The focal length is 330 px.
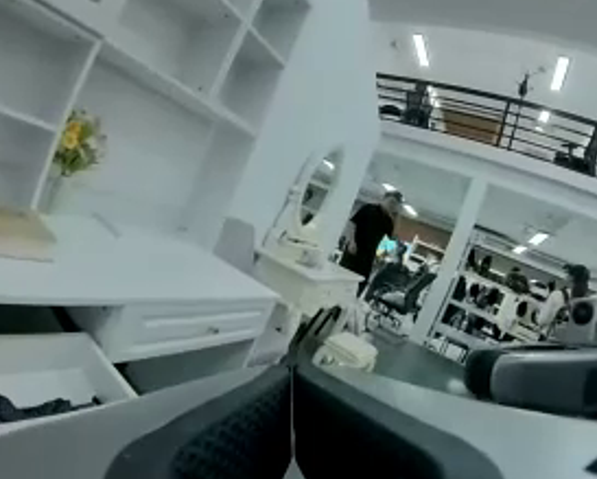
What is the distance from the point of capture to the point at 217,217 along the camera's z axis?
1401mm

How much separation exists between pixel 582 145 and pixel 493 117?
1483mm

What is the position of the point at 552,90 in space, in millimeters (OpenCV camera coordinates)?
(4523, -2539, 4662)

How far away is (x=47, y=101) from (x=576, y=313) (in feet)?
3.93

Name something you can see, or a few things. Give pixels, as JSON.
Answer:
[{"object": "umbrella", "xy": [14, 407]}]

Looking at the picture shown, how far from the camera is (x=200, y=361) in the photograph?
137.6 cm

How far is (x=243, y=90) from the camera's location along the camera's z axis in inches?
53.66

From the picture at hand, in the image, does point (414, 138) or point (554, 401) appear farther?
point (414, 138)

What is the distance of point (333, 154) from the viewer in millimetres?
2505

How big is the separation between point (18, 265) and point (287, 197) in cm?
177.0

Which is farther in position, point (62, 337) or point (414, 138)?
point (414, 138)

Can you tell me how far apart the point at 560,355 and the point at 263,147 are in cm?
178.3

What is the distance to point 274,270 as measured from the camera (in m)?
2.02

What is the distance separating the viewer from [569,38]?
12.121ft

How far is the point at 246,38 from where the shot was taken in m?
1.15

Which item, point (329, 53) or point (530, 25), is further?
point (530, 25)

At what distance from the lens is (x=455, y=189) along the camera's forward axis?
16.747 feet

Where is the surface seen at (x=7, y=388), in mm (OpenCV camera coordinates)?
(-542, 294, 478)
